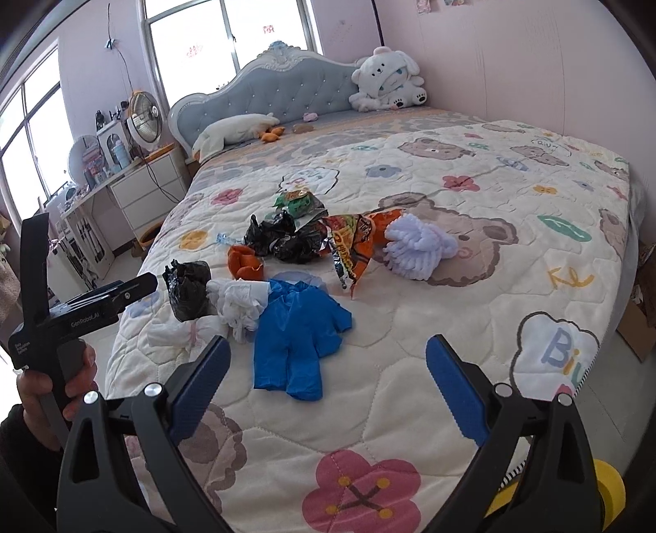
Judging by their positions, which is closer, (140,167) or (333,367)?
(333,367)

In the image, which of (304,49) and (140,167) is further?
(304,49)

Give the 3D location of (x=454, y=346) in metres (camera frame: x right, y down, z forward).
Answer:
(0.108, 0.069, 0.192)

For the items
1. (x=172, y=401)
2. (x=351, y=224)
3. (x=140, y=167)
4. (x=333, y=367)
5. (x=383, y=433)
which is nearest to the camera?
(x=172, y=401)

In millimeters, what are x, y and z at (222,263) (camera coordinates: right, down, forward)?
(-155, -3, 342)

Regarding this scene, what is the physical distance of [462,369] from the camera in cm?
7.9

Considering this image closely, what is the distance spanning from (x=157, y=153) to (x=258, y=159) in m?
1.12

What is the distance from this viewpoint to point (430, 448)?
134 mm

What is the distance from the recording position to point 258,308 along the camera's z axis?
0.713 ft

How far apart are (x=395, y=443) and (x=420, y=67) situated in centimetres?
239.8

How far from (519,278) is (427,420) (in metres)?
0.19

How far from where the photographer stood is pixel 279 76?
5.238 ft

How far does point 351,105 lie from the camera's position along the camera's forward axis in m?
1.90

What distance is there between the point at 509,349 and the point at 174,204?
2.02m

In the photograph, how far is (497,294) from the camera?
0.723 ft

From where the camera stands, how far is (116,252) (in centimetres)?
192.8

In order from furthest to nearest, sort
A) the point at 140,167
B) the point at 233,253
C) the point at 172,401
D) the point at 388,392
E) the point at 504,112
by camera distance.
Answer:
the point at 140,167, the point at 504,112, the point at 233,253, the point at 388,392, the point at 172,401

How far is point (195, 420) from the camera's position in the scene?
70 millimetres

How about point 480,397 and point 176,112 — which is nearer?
point 480,397

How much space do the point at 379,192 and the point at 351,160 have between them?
243 millimetres

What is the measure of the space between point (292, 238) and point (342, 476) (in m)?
0.27

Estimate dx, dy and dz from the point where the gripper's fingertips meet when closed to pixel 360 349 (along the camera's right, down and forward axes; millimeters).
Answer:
(25, 35, 78)

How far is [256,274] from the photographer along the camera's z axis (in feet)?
0.94

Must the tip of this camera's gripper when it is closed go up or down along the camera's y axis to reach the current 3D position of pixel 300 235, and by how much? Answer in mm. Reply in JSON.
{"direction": "up", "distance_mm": 76}

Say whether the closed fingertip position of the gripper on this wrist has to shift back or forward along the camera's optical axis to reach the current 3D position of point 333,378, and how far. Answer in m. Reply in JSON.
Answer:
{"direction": "forward", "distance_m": 0.060}

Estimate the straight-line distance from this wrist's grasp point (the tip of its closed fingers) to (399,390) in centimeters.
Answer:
9.1

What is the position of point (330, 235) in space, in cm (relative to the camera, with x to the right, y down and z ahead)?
(0.0, -3.0, 24.0)
